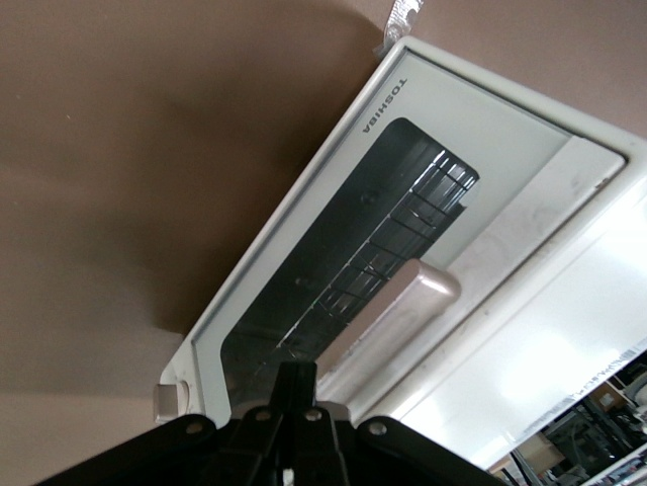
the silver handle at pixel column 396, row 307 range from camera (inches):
6
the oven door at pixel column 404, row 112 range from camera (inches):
9
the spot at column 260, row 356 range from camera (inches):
13
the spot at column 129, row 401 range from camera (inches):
17
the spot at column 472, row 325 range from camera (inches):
6
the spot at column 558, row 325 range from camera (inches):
7
